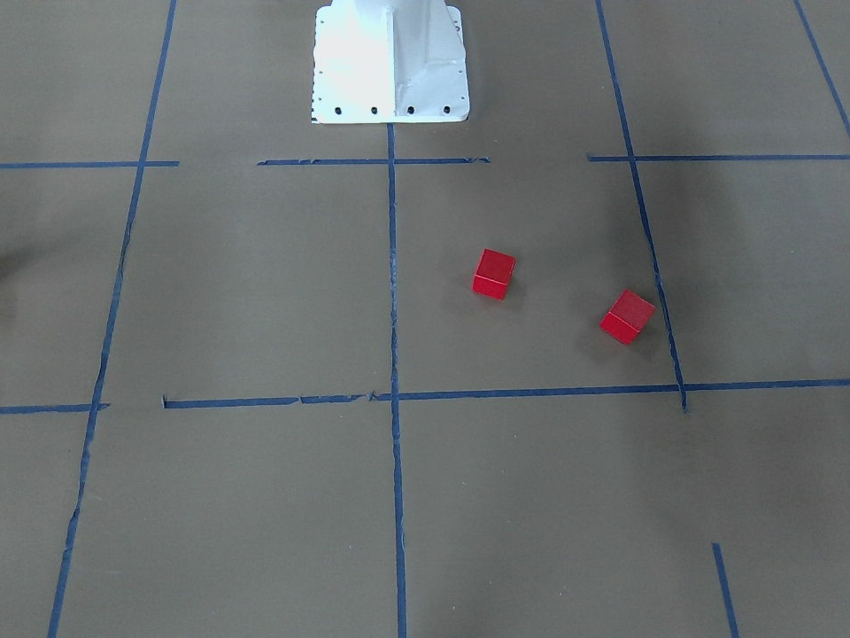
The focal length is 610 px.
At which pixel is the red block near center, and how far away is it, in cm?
(493, 275), 86.3 cm
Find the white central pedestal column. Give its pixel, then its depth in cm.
(374, 60), 99.6 cm
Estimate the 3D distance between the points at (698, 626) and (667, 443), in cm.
22.1
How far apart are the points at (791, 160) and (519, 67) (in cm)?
49.1
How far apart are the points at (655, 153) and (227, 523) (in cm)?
86.5
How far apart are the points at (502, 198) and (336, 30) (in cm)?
38.6
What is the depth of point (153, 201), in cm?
95.0
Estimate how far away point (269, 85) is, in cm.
105.8
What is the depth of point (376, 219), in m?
0.95
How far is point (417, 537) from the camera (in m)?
0.76
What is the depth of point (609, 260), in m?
0.94
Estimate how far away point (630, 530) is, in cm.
77.7
